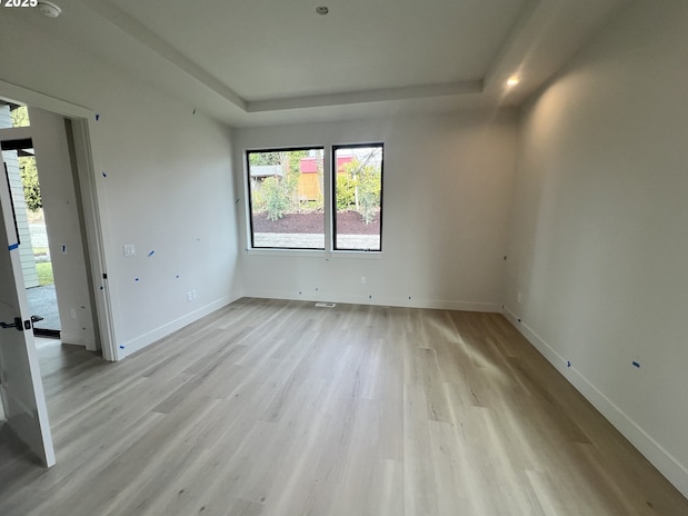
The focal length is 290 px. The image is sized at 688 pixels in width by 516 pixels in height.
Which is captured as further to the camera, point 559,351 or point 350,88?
point 350,88

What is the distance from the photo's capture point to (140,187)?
10.2 feet

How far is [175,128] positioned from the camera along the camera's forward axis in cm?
351

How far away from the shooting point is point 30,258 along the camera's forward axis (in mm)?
5052

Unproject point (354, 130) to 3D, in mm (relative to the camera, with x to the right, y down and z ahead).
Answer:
(149, -1911, 4348)

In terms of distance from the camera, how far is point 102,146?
273 cm

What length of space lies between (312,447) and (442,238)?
3.33 m

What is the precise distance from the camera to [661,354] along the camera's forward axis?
1.68m

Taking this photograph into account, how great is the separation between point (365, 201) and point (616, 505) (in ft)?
12.8

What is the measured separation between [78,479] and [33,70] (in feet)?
9.40

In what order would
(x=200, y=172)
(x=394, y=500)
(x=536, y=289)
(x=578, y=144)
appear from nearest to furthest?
(x=394, y=500) < (x=578, y=144) < (x=536, y=289) < (x=200, y=172)

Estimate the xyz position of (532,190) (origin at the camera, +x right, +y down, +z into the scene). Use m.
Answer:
(2.20, -0.78, 3.39)

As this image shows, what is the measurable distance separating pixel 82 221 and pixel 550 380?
4.68m

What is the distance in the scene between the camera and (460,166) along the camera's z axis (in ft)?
13.5

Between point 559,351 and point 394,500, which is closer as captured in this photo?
point 394,500

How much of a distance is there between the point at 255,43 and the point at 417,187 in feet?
8.76

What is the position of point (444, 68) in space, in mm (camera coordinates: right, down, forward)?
(1062, -2015, 3088)

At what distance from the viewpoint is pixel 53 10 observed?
6.35ft

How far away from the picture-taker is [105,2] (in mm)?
2039

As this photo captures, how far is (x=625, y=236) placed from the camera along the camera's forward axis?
1.99 metres

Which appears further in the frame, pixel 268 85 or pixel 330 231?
pixel 330 231

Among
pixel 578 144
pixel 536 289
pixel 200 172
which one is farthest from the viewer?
pixel 200 172

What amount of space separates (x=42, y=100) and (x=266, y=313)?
10.3ft
